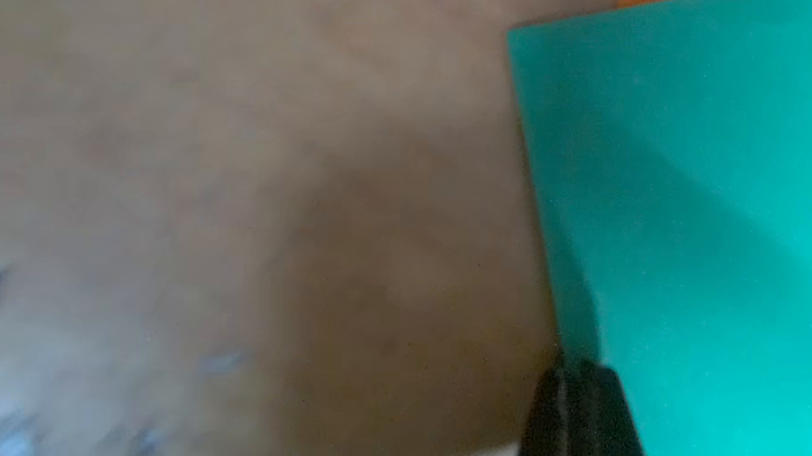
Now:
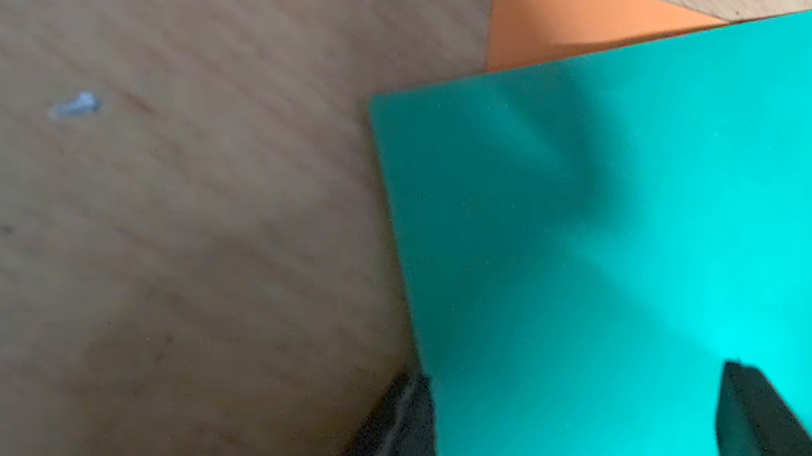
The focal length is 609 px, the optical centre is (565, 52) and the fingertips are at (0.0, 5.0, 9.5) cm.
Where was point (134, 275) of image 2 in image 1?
[291, 130]
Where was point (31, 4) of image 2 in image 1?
out of view
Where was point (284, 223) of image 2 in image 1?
[426, 96]
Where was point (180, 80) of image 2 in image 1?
out of view
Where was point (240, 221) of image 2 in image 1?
[386, 90]
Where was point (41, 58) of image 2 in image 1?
out of view
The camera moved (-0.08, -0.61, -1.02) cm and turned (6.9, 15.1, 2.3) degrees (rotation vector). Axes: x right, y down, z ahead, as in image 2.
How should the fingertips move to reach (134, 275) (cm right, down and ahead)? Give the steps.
In image 1: (291, 130)
Lens distortion: small
Corrected for the turn = (291, 130) rotated by (-6.9, -15.1, -2.3) degrees = (60, 245)
Parallax in x = 60 - 134 = -74 px
Pixels from centre = 60 - 565 = -505 px
Depth = (focal length * move right - pixels from centre * move ahead) / parallax = (609 * (-0.08) - (-505) * (-1.02)) / (-74) = (-48.72 - 515.1) / (-74) = -563.82 / (-74) = 7.6 cm
Right of the camera ≈ -5.4 cm
Down from the camera ≈ 2.6 cm
From the fingertips = (right, down, depth) - fingertips = (-5.4, 2.6, 7.6) - (0.0, 5.0, 9.5) = (-5.4, -2.4, -1.9) cm
Is that point where the fingertips would close? no
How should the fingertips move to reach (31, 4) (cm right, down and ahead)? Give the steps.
In image 1: out of view, so can't triangulate
Depth by eye ≈ 7.6 cm
Right of the camera = (x - centre x) * depth / focal length = (31 - 565) * 7.6 / 609 = -6.7 cm
Down from the camera = (y - centre y) * depth / focal length = (4 - 52) * 7.6 / 609 = -0.6 cm
From the fingertips = (right, down, depth) - fingertips = (-6.7, -0.6, 7.6) - (0.0, 5.0, 9.5) = (-6.7, -5.6, -1.9) cm
Is that point where the fingertips would close? no
